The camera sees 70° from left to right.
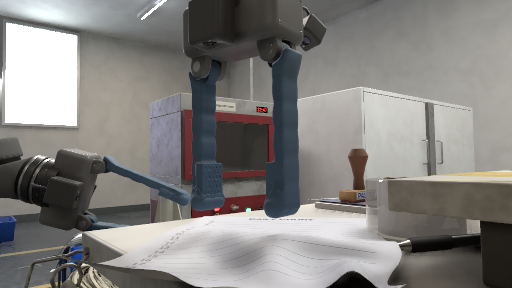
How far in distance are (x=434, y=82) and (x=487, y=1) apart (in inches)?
38.64

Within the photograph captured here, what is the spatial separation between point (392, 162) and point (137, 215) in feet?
15.331

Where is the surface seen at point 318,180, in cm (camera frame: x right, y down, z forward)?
(39.6, 23.1, 232.0)

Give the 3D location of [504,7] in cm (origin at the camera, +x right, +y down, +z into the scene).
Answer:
(260.1, -142.9, 383.7)

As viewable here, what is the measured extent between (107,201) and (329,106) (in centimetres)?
495.5

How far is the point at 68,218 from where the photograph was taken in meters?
0.461

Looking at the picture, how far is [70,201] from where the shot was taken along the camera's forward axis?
1.446 ft

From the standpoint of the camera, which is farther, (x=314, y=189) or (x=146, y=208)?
(x=146, y=208)

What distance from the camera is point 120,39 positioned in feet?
20.832

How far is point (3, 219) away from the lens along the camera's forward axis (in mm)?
4379

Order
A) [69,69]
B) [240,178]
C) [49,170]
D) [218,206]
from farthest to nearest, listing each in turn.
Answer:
1. [69,69]
2. [240,178]
3. [49,170]
4. [218,206]

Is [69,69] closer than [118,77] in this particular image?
Yes

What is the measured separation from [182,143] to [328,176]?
92.3 centimetres

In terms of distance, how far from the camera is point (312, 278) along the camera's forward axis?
217 mm

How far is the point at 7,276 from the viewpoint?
2.758 metres

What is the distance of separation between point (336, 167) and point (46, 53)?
5253 millimetres

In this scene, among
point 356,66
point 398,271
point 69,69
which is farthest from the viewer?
point 69,69

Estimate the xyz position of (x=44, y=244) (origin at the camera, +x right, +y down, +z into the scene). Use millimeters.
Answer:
(-2221, 1055, 3850)

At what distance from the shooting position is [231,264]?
250 mm

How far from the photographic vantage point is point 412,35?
4.621 m

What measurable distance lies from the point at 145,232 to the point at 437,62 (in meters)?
4.714

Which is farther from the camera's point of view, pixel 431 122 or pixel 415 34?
pixel 415 34

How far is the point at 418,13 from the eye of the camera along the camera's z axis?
4565mm
